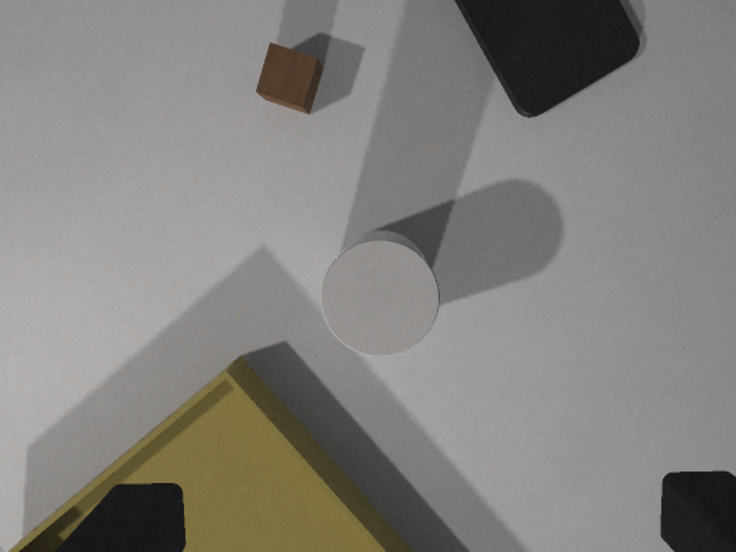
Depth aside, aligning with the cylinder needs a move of 4 mm to the left and 17 mm up.
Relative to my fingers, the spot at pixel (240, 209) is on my left.
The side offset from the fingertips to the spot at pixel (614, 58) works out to 129 mm to the right.
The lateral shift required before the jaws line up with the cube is 51 mm to the left.
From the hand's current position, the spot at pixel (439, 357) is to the right.
